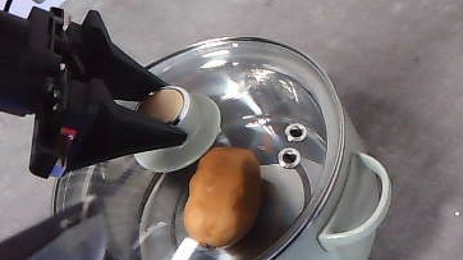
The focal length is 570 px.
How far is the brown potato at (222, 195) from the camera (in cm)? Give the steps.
Real span ~ 8.3 cm
Opposite edges: (222, 147), (222, 246)
Span in the image = 246 - 147 = 99 px
Depth = focal length * real span / span in the image = 570 * 8.3 / 99 = 47.8 cm
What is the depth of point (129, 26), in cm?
82.0
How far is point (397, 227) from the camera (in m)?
0.514
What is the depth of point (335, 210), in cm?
40.4
